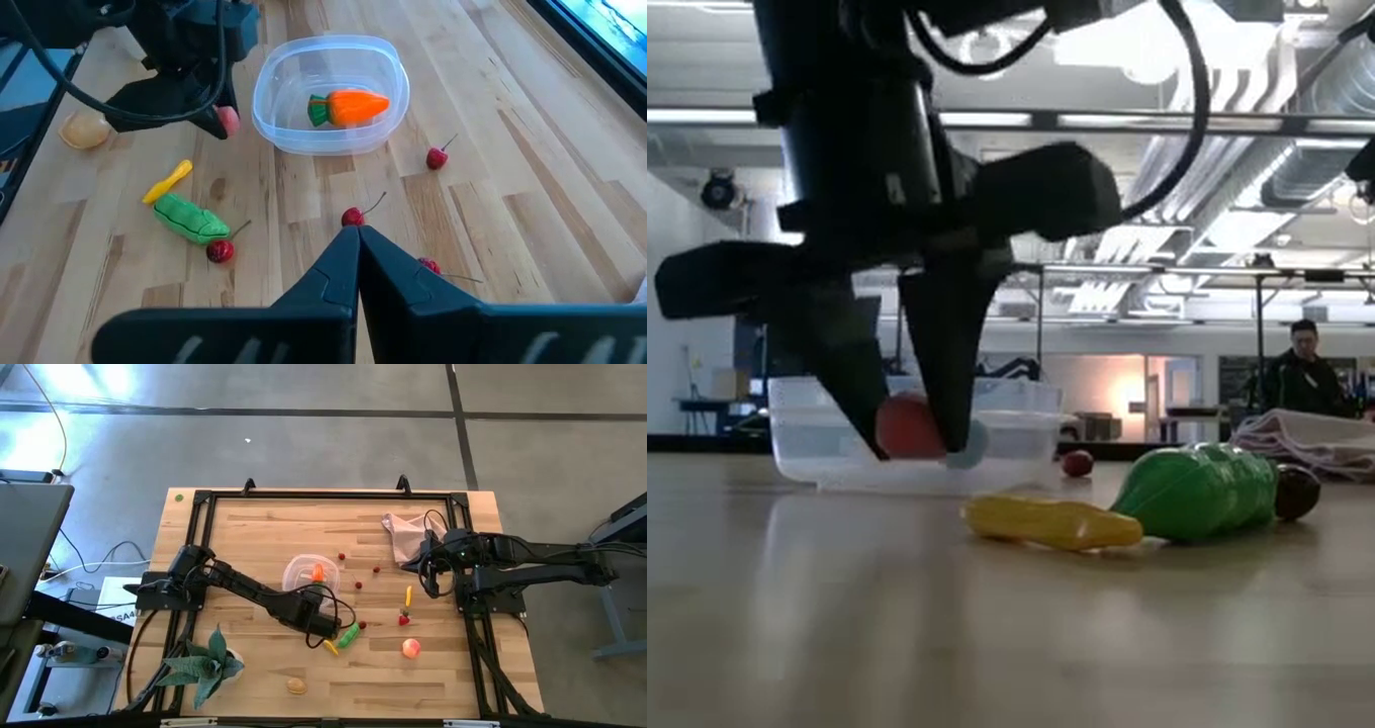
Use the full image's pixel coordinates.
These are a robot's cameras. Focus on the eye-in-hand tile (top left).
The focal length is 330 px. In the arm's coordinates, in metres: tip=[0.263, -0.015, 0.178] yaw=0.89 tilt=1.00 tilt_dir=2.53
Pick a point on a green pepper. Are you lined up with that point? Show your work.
Green pepper: pixel (187, 218)
Where the gripper would land, going straight down: (367, 349)
Offset right in the picture ≈ -0.165 m
Offset up in the picture ≈ 0.111 m
Picture right, in the arm's axes = (cos(yaw), sin(yaw)) = (cos(0.89), sin(0.89)) = (0.629, 0.777)
Picture up, in the arm's axes = (-sin(yaw), cos(yaw)) = (-0.777, 0.629)
Move = offset right · picture right + offset up · picture up = -0.165 · (0.629, 0.777) + 0.111 · (-0.777, 0.629) = (-0.190, -0.058) m
Goal = tip + move = (0.263, -0.015) + (-0.190, -0.058) = (0.073, -0.073) m
Length of the move = √((-0.190)² + (-0.058)²) = 0.199 m
Lined up (within 0.02 m)? 0.199 ≥ 0.02, so no
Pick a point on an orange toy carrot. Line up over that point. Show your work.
Orange toy carrot: pixel (347, 106)
Where the gripper would land, going straight down: (367, 349)
Offset right in the picture ≈ -0.005 m
Offset up in the picture ≈ 0.246 m
Picture right, in the arm's axes = (cos(yaw), sin(yaw)) = (cos(0.89), sin(0.89)) = (0.629, 0.777)
Picture up, in the arm's axes = (-sin(yaw), cos(yaw)) = (-0.777, 0.629)
Move = offset right · picture right + offset up · picture up = -0.005 · (0.629, 0.777) + 0.246 · (-0.777, 0.629) = (-0.194, 0.151) m
Goal = tip + move = (0.263, -0.015) + (-0.194, 0.151) = (0.069, 0.136) m
Length of the move = √((-0.194)² + 0.151²) = 0.246 m
Already lined up (within 0.02 m)? 0.246 ≥ 0.02, so no
